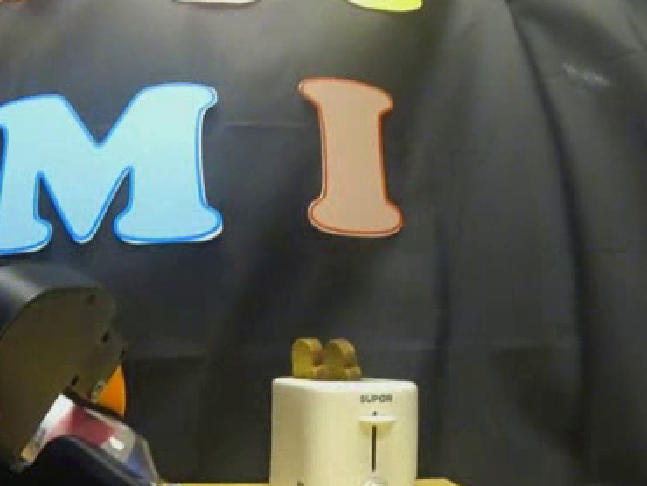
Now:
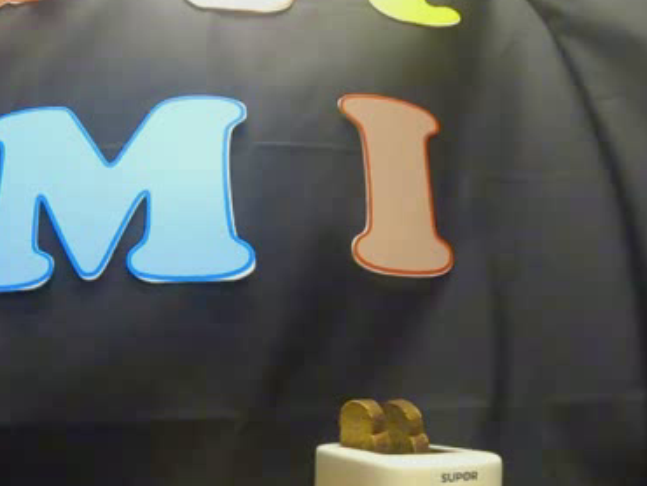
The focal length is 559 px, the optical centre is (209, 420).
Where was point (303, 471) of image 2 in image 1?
[264, 402]
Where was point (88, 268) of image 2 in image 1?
[81, 233]
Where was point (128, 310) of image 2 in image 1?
[115, 268]
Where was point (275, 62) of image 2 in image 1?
[246, 48]
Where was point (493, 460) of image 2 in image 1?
[409, 387]
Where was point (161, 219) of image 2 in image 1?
[143, 190]
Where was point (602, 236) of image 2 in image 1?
[543, 201]
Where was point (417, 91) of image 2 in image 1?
[376, 72]
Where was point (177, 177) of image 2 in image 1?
[156, 154]
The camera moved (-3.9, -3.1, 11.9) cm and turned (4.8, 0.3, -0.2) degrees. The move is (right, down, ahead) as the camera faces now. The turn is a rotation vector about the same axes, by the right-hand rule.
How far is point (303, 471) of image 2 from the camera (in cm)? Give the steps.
Same point in image 1: (264, 402)
Lens distortion: too large to triangulate
Depth ≈ 65.1 cm
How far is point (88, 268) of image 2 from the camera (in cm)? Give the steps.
Same point in image 1: (81, 233)
Lens distortion: too large to triangulate
Depth ≈ 61.9 cm
